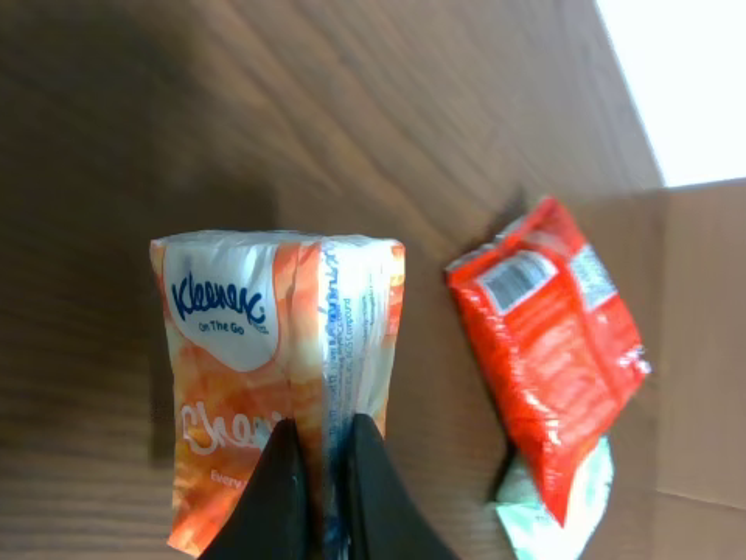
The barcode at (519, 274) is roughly two centimetres across.
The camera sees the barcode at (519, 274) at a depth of twenty-five centimetres.
